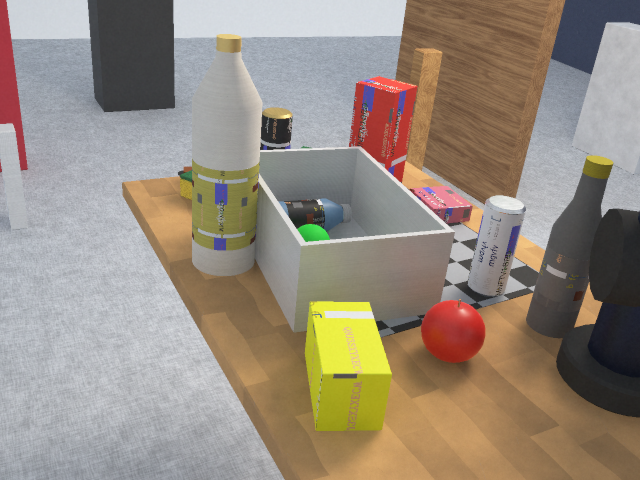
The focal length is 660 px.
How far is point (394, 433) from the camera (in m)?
0.661
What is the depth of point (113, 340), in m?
1.788
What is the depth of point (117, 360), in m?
1.716
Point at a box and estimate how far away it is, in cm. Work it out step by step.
Pixel: (383, 121)
Endpoints: (352, 123), (409, 132)
Apparent span = sqrt((409 - 352)**2 + (132 - 123)**2) = 58 px
Actual span ~ 9.8 cm
Depth = focal length * actual span / apparent span = 660 * 9.8 / 58 = 111.5 cm
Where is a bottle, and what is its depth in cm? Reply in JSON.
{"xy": [317, 212], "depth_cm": 99.6}
